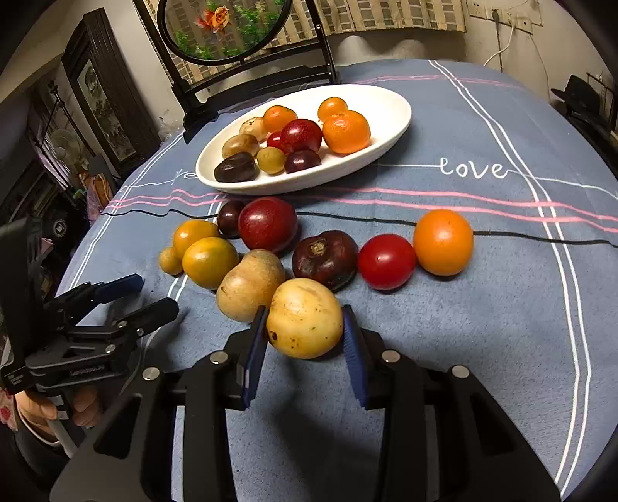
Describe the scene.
A table with a blue striped covering holds a white oval dish of mixed round produce, with more pieces lying loose in front of it. Black gripper jaws reach in from the bottom around a pale yellow-tan item. A second black gripper and part of a hand are visible at the left, with a dark picture frame and patterned fabric in the background.
How far away does the red tomato at (x=386, y=262) sit from the point where this was shot, in cm?
12 cm
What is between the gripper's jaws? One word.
Potato
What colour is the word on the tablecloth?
White
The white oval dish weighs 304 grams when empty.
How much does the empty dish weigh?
304 grams
